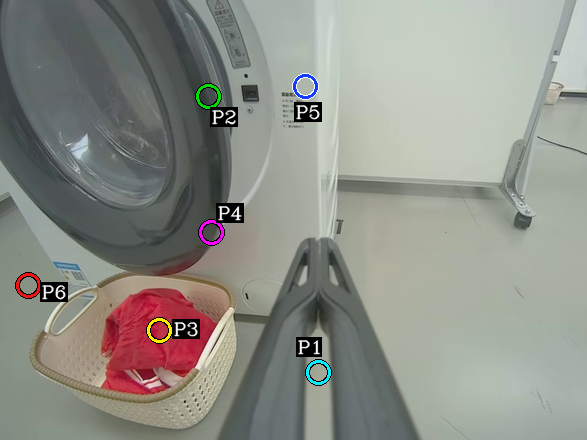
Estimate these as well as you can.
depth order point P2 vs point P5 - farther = point P5
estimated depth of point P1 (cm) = 53
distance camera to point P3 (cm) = 44
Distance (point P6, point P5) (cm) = 94
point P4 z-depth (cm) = 37
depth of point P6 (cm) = 82
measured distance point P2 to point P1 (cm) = 48
